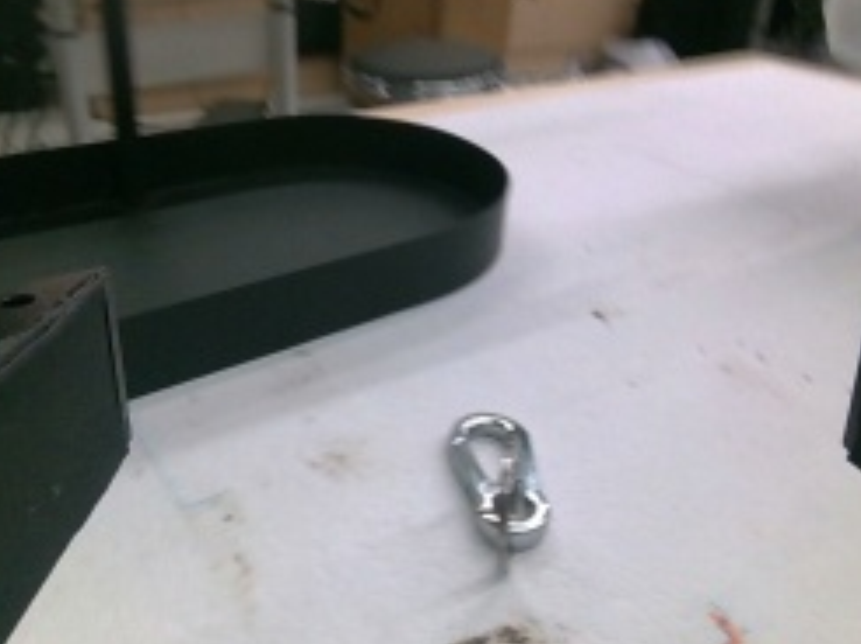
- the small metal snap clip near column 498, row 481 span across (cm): 2
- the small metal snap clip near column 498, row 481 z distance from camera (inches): 8
